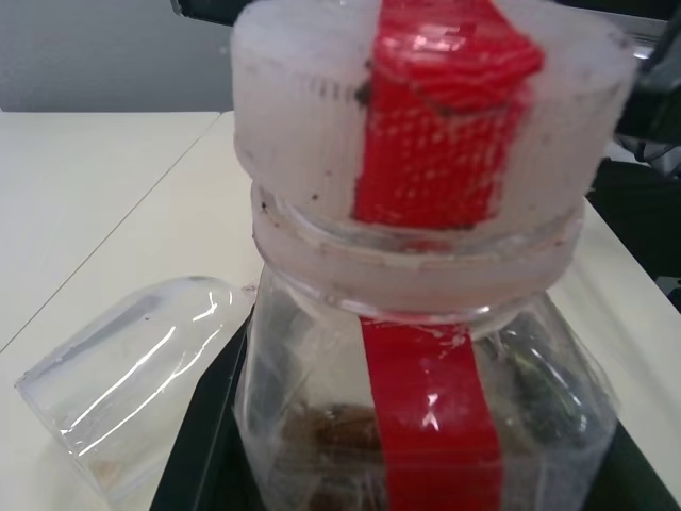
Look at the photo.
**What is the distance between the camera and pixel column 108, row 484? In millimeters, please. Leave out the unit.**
158

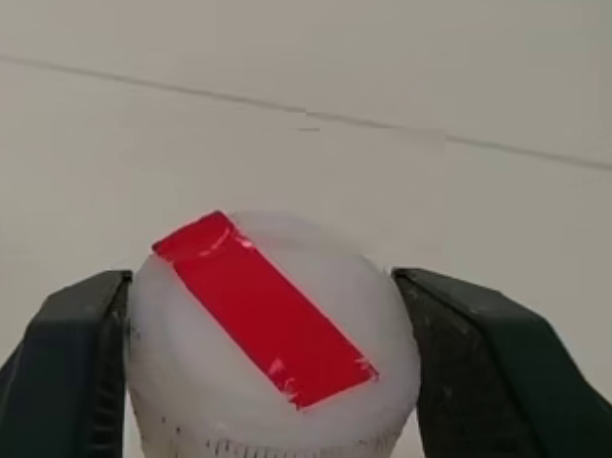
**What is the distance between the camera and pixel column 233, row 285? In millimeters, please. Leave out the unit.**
88

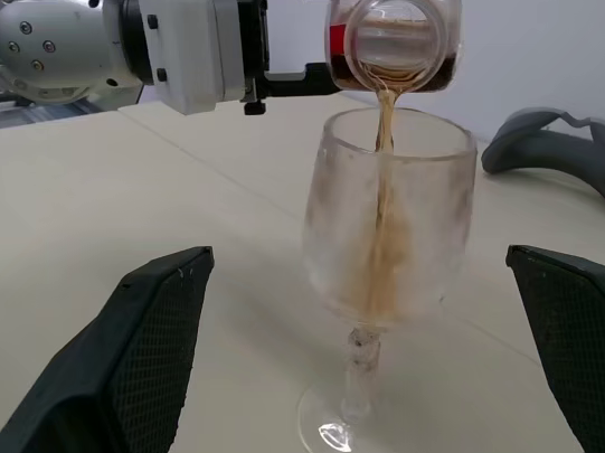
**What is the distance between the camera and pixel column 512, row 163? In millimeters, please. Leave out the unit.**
545

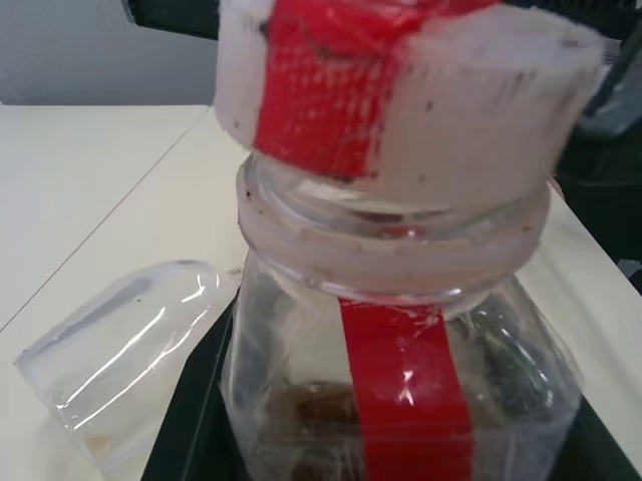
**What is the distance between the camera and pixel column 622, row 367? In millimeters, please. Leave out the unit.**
202

